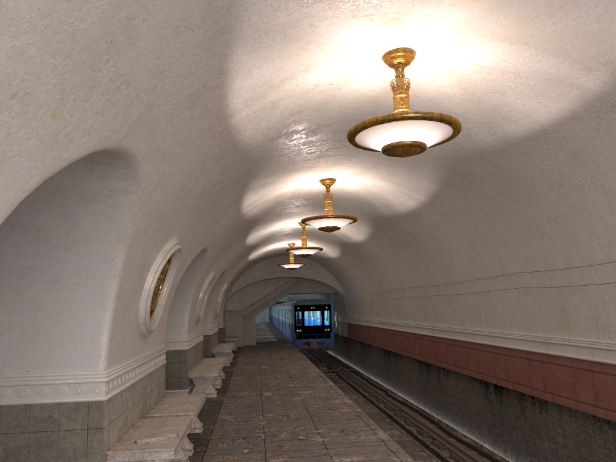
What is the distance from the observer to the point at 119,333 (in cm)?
530

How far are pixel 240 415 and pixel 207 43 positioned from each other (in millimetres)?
6907

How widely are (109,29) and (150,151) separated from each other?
62.7 inches

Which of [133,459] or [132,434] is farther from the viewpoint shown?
[132,434]

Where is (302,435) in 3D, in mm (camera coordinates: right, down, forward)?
(-79, 2815, 7333)

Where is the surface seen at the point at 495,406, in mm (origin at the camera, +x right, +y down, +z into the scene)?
(3406, 3188, 9667)

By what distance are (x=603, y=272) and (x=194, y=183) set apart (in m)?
4.82

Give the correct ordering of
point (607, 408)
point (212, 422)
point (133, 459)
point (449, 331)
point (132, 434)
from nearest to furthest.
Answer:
point (133, 459), point (132, 434), point (607, 408), point (212, 422), point (449, 331)

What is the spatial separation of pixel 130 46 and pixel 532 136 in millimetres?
4510

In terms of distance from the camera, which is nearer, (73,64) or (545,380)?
(73,64)

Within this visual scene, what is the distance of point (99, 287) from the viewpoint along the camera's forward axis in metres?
4.87

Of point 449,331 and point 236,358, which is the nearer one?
point 449,331

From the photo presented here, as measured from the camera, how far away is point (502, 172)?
683 centimetres

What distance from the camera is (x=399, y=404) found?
1485 centimetres

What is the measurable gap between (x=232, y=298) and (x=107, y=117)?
21.6m

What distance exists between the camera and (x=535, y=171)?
6314mm

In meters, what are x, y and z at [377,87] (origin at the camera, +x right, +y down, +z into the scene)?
(0.73, -1.50, 5.59)

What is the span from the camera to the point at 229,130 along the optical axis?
5182 millimetres

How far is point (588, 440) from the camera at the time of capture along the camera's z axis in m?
6.98

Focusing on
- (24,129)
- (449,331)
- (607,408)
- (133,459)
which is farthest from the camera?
(449,331)

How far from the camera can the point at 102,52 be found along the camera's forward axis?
8.49 feet

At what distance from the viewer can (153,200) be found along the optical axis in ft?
15.9

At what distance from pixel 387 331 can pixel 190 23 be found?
49.3 ft
